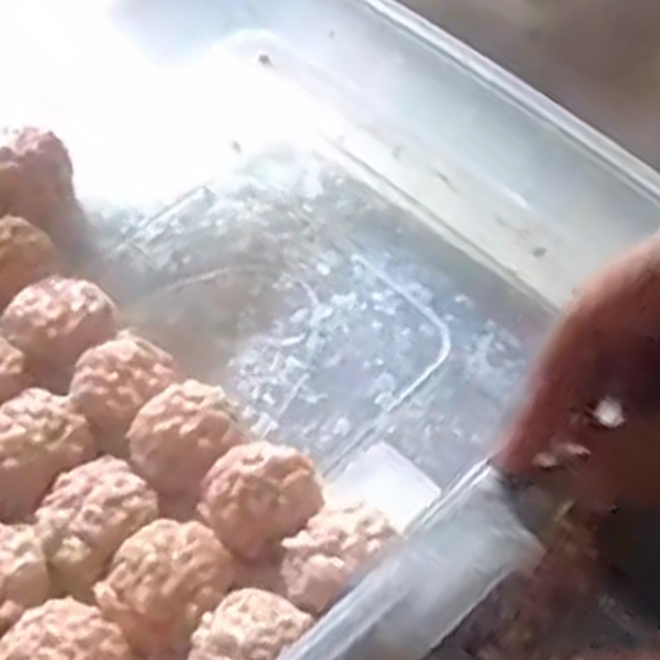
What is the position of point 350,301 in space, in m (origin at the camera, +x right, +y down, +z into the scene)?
(0.009, -0.012, 0.462)

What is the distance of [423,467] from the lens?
0.425m

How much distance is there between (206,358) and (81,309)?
0.051 metres

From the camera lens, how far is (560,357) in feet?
0.901

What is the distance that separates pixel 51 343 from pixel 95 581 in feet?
0.307

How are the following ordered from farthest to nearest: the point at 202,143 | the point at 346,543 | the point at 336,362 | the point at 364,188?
the point at 202,143 > the point at 364,188 > the point at 336,362 > the point at 346,543

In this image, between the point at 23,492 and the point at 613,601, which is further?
the point at 613,601

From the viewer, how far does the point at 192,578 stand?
14.51 inches

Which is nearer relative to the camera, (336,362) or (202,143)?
(336,362)

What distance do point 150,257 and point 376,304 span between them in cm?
9.9

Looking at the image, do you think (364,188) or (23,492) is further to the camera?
(364,188)

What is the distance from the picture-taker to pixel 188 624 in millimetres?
367

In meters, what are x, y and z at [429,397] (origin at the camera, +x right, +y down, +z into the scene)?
(0.038, 0.026, 0.436)

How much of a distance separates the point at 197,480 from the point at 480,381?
11.3 centimetres

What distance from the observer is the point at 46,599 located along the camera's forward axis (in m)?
0.374

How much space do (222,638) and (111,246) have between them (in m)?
0.191

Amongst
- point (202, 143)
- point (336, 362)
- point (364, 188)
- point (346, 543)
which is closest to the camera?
point (346, 543)

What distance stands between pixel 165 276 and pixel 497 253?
5.45 inches

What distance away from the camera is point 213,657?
35.4cm

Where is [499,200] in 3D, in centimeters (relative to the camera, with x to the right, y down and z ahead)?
(7.5, -5.7, 49.5)

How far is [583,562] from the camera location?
1.590 ft

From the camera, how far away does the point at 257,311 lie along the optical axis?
0.465 meters

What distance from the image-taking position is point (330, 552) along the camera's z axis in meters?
0.365
